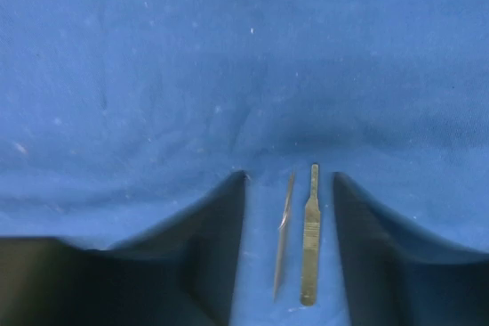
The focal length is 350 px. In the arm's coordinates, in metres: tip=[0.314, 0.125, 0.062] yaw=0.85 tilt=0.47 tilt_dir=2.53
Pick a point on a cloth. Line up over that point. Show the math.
Cloth: pixel (179, 52)
Where the gripper would land: (293, 139)
Offset right in the picture ≈ -0.056 m
Offset up in the picture ≈ 0.047 m
Picture right, in the arm's axes = (cos(yaw), sin(yaw)) = (cos(0.85), sin(0.85)) = (0.660, 0.751)
Picture up, in the arm's axes = (-sin(yaw), cos(yaw)) = (-0.751, 0.660)
Move = offset right * picture right + offset up * picture up = -0.056 * (0.660, 0.751) + 0.047 * (-0.751, 0.660) = (-0.072, -0.011) m
Goal = tip + move = (0.314, 0.125) + (-0.072, -0.011) = (0.242, 0.114) m
Length of the move = sqrt((-0.072)^2 + (-0.011)^2) = 0.073 m
Lined up before moving (within 0.02 m)? 0.073 >= 0.02, so no
